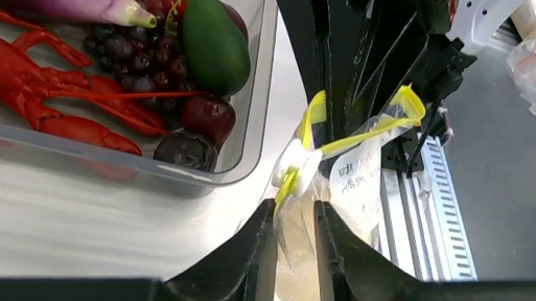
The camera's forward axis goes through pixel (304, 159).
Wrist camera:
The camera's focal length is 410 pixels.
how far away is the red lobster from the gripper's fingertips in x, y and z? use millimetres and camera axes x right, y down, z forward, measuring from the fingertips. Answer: (-249, -92, 186)
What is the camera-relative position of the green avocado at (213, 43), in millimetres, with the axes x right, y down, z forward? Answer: (-84, -108, 377)
